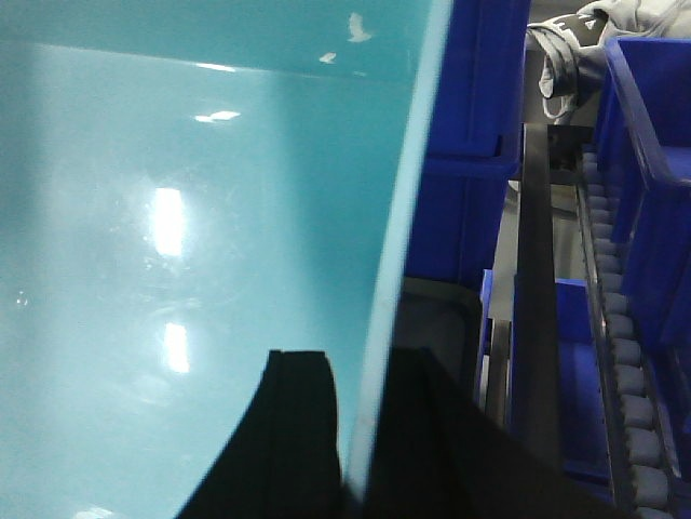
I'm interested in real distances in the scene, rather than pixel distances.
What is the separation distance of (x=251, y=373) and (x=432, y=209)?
39.7 cm

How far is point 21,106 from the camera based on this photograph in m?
0.229

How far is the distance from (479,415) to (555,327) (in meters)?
0.457

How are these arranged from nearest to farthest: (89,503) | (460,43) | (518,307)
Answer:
(89,503)
(460,43)
(518,307)

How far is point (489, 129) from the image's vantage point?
0.492m

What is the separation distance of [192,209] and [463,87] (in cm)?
33.7

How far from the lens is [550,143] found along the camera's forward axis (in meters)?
0.834

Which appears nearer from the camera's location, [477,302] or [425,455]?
[425,455]

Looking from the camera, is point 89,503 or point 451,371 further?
point 451,371

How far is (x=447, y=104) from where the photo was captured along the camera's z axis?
0.487 metres

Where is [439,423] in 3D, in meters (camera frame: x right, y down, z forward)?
(0.015, 0.028, 0.084)

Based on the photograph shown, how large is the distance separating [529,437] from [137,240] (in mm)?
340

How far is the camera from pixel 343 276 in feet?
0.658

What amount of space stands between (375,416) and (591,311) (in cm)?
61.6

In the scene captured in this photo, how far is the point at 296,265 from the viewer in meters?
0.200

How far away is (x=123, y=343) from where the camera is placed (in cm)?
20.0

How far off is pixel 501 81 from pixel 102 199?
0.362 metres

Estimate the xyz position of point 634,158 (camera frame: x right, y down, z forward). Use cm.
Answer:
(29.9, -8.6, 55.7)

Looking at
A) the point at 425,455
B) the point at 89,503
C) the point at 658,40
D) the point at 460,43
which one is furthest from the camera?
the point at 658,40

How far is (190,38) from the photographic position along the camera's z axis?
0.712 feet

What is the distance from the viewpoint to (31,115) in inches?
8.95

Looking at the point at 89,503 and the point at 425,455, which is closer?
the point at 425,455

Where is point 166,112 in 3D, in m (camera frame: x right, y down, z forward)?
(-0.072, -0.052, 0.218)
